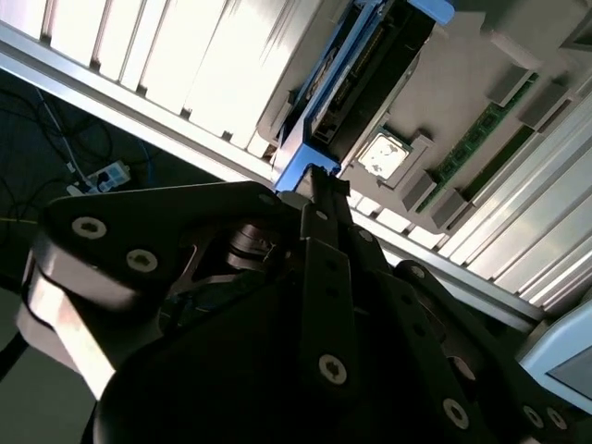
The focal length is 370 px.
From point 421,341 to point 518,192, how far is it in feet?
1.07

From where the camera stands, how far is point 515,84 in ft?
0.88

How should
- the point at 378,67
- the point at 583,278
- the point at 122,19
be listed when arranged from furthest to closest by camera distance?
the point at 583,278 > the point at 122,19 > the point at 378,67

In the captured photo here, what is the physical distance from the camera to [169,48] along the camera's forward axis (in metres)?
0.29

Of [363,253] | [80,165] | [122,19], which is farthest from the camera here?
[80,165]

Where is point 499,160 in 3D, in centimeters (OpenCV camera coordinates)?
(17.8, -5.2, 31.6)

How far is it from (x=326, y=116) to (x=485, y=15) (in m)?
0.09

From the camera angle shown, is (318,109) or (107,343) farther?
(318,109)

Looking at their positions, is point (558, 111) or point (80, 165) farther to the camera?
point (80, 165)

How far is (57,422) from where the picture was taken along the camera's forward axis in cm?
125.5

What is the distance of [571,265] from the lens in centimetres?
38.5

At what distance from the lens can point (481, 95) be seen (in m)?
0.29

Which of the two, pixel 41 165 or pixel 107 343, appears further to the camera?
pixel 41 165

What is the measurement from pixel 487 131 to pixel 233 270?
0.26 meters

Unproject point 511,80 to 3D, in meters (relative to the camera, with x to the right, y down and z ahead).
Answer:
(0.164, -0.105, 0.273)

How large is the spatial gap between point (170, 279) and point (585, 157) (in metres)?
0.39

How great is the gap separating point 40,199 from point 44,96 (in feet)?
1.24

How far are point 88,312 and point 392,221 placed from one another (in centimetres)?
32.4

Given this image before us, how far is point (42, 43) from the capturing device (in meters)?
0.29

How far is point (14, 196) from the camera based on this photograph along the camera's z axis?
1277 millimetres

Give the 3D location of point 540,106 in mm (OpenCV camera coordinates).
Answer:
(193, -89, 284)

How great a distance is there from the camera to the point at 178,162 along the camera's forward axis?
47.48 inches

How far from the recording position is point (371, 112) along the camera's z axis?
15.8 cm
